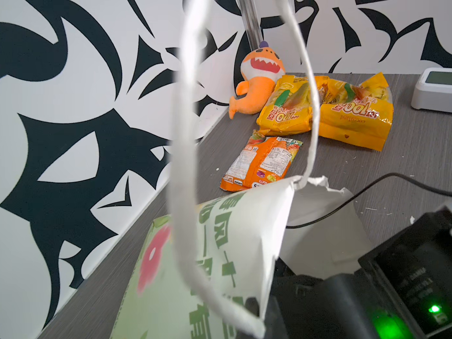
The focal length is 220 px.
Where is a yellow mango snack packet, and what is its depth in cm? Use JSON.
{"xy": [356, 109], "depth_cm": 39.8}
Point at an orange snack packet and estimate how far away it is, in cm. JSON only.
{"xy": [261, 166], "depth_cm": 43.6}
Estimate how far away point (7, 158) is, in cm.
33.5
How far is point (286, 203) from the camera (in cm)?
11.3
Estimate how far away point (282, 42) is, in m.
0.70
